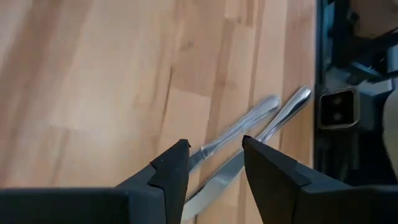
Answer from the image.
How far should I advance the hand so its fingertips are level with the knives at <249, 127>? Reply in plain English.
Along where the gripper points, the separation between its tips and the knives at <249, 127> is 4.0 in.
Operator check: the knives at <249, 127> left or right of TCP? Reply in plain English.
Relative to the end effector, the knives at <249, 127> falls on the right.
